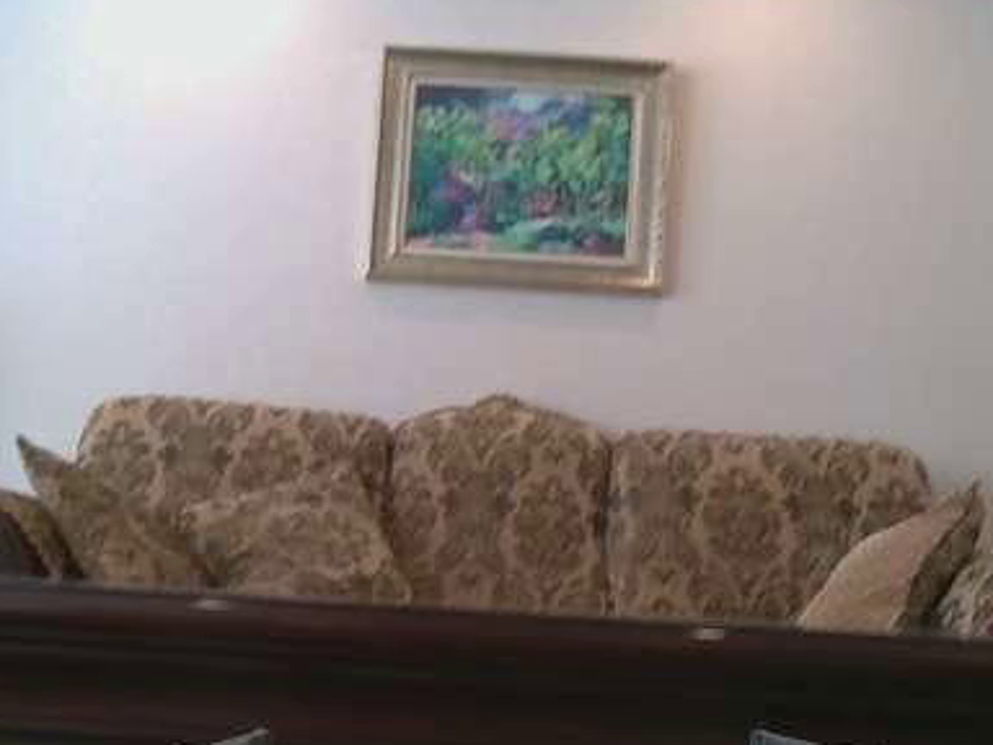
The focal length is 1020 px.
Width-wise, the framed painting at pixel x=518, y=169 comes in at 81 cm.
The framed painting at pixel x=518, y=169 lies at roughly 281 cm from the camera.
